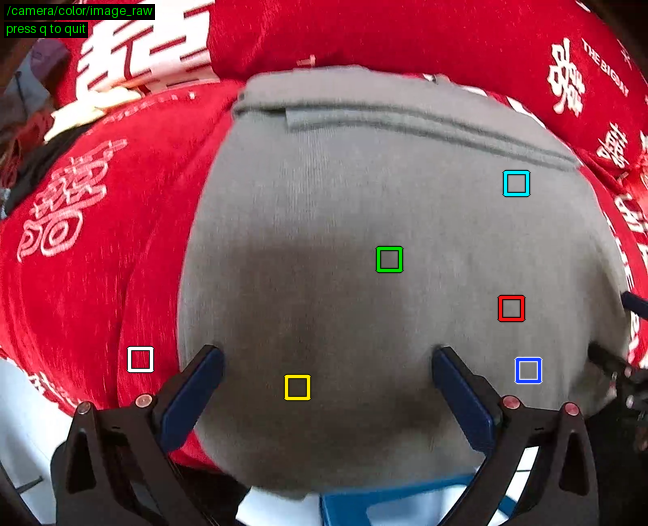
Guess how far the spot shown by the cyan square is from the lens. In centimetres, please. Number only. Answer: 13.9
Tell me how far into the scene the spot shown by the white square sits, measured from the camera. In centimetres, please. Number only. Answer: 10.3
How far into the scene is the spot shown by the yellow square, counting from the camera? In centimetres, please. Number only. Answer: 9.5
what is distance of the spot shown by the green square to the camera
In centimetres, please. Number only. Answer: 11.3
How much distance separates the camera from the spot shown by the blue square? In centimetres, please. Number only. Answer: 9.3
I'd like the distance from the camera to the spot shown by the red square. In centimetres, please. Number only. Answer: 10.5
